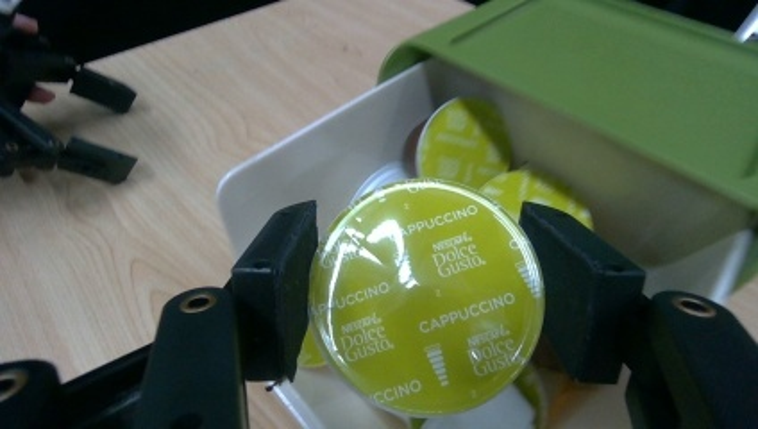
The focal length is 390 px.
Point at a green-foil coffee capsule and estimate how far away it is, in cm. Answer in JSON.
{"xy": [428, 295], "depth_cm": 7.3}
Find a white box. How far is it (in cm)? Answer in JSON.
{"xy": [295, 168], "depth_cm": 15.5}
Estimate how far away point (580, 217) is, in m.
0.17
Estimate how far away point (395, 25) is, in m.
0.46
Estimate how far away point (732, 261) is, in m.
0.12
